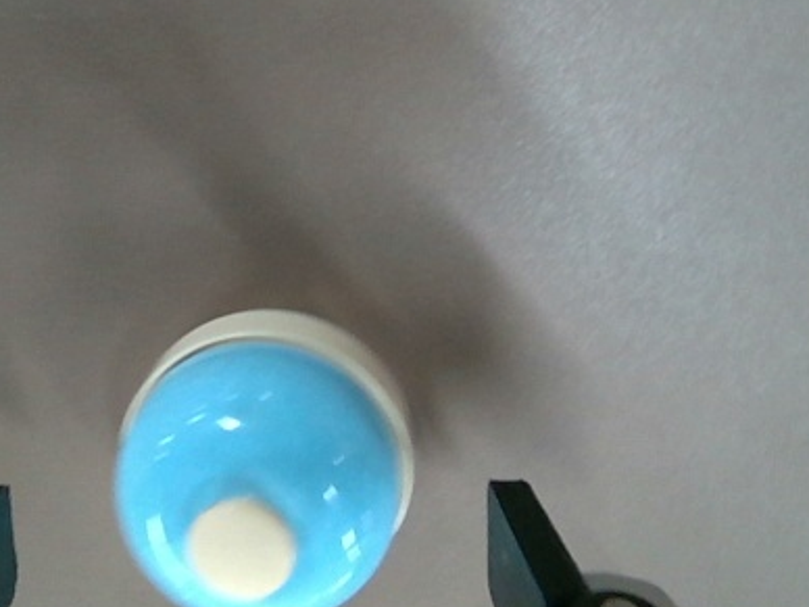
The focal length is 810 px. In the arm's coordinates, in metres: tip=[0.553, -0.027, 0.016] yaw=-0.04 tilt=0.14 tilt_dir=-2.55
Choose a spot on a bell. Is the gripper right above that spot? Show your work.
Bell: pixel (263, 470)
Where the gripper would land: (250, 497)
Offset right in the image ≈ 0.005 m
Offset up in the image ≈ 0.016 m
Image right, in the arm's axes = (cos(yaw), sin(yaw)) = (cos(-0.04), sin(-0.04)) = (0.999, -0.040)
Image up, in the arm's axes = (-sin(yaw), cos(yaw)) = (0.040, 0.999)
Move = offset right × image right + offset up × image up = 0.005 × (0.999, -0.040) + 0.016 × (0.040, 0.999) = (0.006, 0.016) m
Target = tip + move = (0.553, -0.027) + (0.006, 0.016) = (0.559, -0.011) m
Length of the move = √(0.006² + 0.016²) = 0.017 m
Lined up (within 0.02 m)? 0.017 < 0.02, so yes
